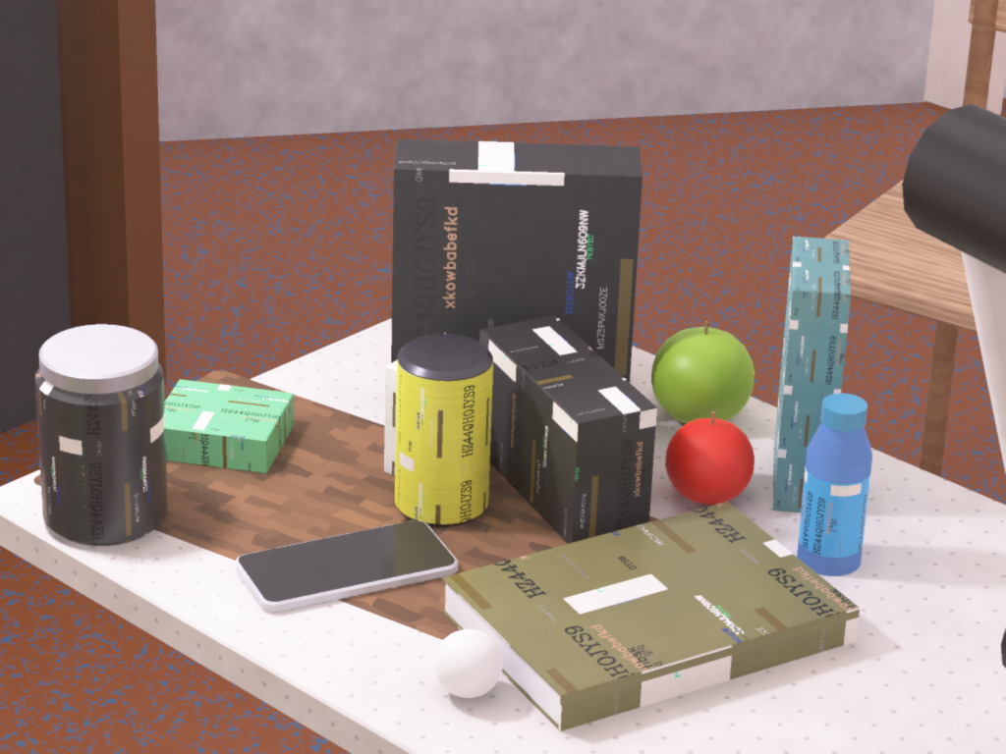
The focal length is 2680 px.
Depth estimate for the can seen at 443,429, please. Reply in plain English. About 1.83 meters from the camera.
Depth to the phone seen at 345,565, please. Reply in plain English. Looks like 1.80 meters.
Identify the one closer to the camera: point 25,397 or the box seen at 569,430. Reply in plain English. It looks like the box seen at 569,430 is nearer.
